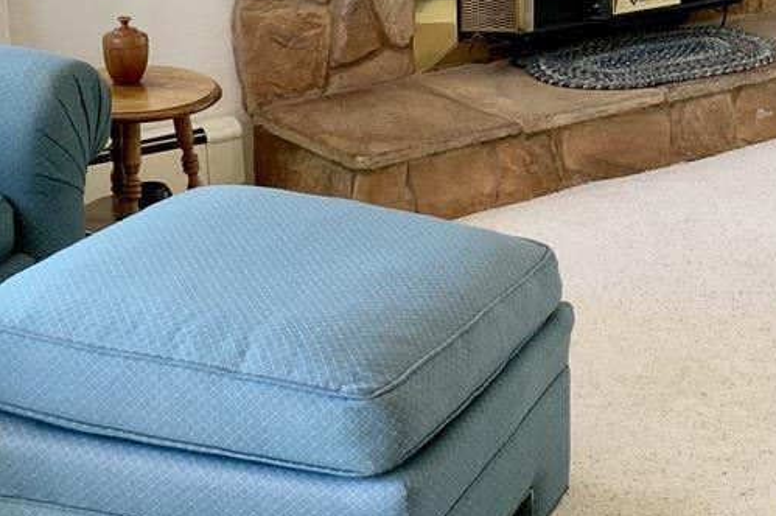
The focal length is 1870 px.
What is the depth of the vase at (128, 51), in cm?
378.9
